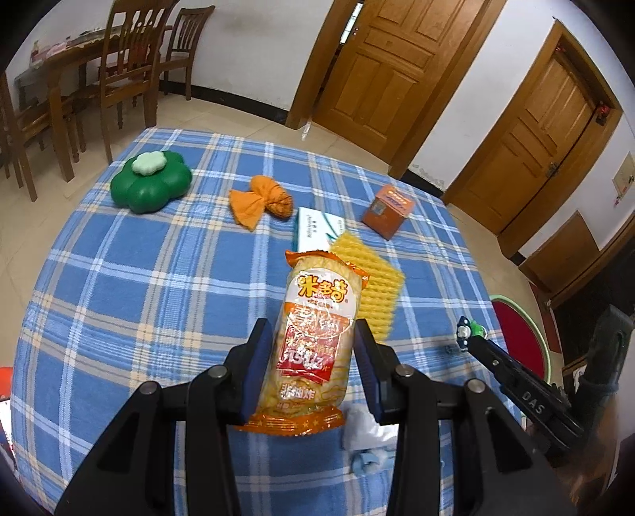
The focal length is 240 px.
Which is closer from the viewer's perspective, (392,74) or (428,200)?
(428,200)

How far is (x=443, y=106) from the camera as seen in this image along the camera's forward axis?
1.21 m

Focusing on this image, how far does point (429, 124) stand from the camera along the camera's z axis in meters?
1.33

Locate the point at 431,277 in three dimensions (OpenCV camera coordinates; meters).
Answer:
(0.145, 0.019, 0.281)

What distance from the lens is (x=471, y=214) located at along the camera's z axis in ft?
6.22

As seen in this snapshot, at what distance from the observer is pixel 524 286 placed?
1.63m

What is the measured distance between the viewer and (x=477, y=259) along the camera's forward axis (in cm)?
149.4

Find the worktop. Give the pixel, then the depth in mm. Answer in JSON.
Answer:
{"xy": [159, 254], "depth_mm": 182}

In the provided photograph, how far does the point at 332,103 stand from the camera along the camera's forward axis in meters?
1.71

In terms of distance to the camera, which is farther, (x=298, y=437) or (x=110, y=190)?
(x=110, y=190)

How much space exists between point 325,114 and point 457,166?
1148mm

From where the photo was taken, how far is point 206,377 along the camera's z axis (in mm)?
70

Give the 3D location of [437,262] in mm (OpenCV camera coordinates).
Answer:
(167, 0, 303)

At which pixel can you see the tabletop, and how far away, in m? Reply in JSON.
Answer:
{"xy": [139, 278], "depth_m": 0.163}

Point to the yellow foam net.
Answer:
[371,286]

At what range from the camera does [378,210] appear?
275mm

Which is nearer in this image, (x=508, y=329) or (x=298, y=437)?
(x=298, y=437)

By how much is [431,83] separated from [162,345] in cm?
197.7

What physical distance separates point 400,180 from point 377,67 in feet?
3.07

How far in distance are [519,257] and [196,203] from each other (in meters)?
2.58
